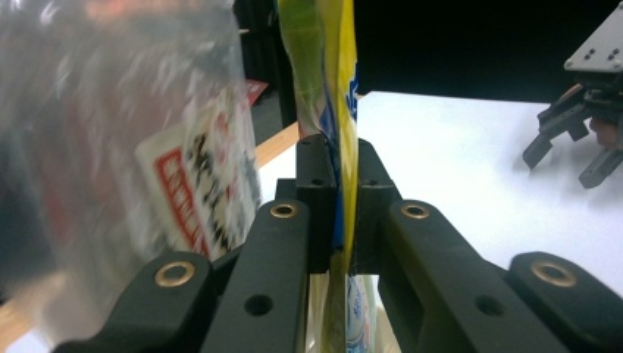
Where along the depth axis is pixel (560, 247), counting from the camera?
[A] 12 inches
[B] 5 inches
[C] 25 inches
[D] 55 inches
A
Where along the depth axis is pixel (326, 168), counting from the camera?
[A] 4 inches
[B] 8 inches
A
Where along the depth axis is pixel (506, 172), counting from the camera?
[A] 16 inches
[B] 28 inches
A
Where along the depth axis is pixel (495, 105), counting from the camera?
[A] 24 inches
[B] 17 inches
A
Where along the depth axis is pixel (281, 175), counting from the camera?
[A] 19 inches
[B] 12 inches
[C] 29 inches
[D] 45 inches
A
Where along the depth axis is pixel (290, 240), counting from the camera?
[A] 2 inches
[B] 3 inches
B
